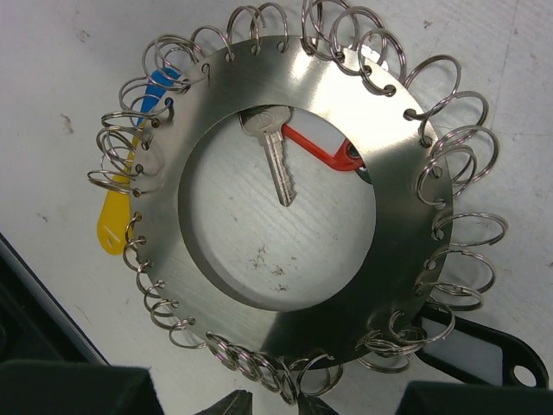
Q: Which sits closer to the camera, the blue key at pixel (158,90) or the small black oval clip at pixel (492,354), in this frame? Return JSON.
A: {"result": "small black oval clip"}
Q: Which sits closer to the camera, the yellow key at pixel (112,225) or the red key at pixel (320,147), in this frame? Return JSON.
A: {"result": "red key"}
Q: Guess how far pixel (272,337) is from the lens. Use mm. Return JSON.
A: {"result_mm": 151}
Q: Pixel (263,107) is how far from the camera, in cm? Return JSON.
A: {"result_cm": 13.2}
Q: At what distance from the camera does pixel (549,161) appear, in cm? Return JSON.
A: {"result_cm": 10.6}
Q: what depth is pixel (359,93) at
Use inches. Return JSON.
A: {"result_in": 4.6}
